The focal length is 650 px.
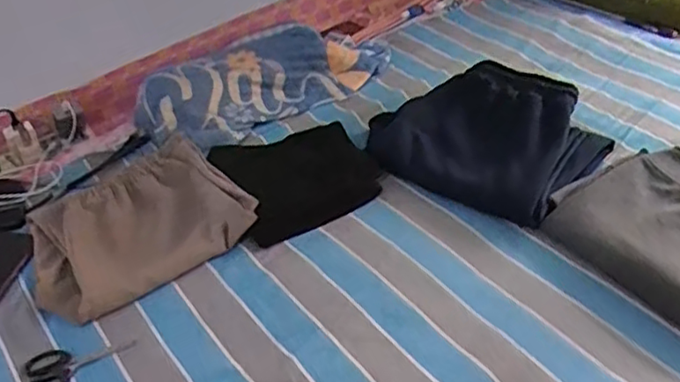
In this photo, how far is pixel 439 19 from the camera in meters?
1.39

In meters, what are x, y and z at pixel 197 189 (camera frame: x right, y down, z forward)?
(-0.214, -0.002, 0.981)

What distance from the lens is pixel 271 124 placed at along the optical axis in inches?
45.27

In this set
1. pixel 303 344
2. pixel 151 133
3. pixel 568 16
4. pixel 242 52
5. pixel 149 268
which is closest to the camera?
pixel 303 344

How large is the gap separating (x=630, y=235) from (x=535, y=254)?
0.12 metres

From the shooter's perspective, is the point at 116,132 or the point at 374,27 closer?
the point at 116,132

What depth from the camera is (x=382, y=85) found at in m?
1.23

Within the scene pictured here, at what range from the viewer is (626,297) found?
0.80m

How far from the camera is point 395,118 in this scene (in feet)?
3.44

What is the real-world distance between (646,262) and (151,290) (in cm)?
63.3

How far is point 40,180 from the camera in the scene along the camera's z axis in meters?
1.02

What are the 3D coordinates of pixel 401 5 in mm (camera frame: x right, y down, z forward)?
(138, -417, 1466)

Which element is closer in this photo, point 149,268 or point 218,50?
point 149,268

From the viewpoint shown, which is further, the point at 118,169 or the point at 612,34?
the point at 612,34

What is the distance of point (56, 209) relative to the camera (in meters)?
0.98

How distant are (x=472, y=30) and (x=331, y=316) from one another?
75.2 cm

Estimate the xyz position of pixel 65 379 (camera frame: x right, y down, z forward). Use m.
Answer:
(-0.320, 0.220, 0.759)

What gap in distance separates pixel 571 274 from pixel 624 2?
77.5 centimetres

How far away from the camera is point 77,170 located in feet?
3.46

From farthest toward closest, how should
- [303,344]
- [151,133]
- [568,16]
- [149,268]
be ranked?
[568,16], [151,133], [149,268], [303,344]

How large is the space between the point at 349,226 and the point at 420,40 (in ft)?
1.90

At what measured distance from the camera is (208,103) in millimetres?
1101

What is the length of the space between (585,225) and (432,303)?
0.25 meters
